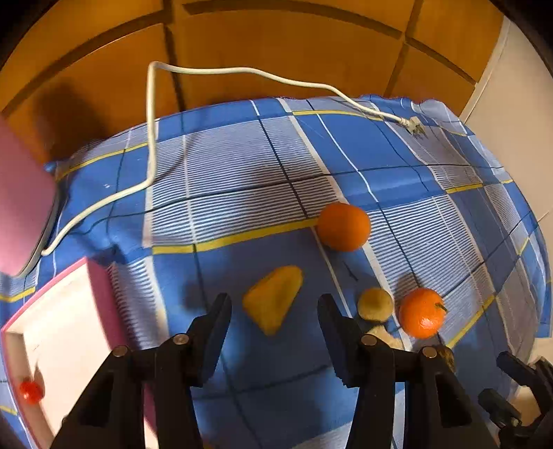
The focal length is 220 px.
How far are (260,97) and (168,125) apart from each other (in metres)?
0.143

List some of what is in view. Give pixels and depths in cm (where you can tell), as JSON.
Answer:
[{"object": "pink-rimmed tray", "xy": [49, 312]}, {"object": "orange", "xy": [343, 226], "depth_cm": 14.2}, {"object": "yellow fruit", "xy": [274, 298], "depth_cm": 11.7}, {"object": "small tan fruit", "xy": [375, 303], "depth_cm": 12.8}, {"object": "mandarin", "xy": [422, 312], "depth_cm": 11.5}, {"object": "checked cloth", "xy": [241, 166], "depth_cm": 20.1}]

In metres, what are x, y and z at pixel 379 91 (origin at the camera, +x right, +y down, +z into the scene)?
(0.202, -0.269, 0.331)

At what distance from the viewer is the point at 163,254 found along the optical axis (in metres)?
0.139

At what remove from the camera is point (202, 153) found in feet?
0.678

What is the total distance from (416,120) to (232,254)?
1.152 feet

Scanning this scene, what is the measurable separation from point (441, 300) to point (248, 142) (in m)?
0.234

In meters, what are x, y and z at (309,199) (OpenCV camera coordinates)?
(0.029, -0.023, 0.189)

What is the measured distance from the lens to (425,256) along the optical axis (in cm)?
17.1

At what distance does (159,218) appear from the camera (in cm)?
16.1

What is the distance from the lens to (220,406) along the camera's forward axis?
0.293 feet

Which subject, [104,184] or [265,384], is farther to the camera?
[104,184]

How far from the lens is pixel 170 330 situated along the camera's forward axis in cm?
11.6

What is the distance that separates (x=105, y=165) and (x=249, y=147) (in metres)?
0.176

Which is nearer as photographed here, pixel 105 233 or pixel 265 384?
pixel 265 384

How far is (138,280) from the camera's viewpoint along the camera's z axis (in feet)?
0.424

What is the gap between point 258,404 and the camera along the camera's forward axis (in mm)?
99

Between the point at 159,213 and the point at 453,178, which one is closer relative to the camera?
the point at 159,213
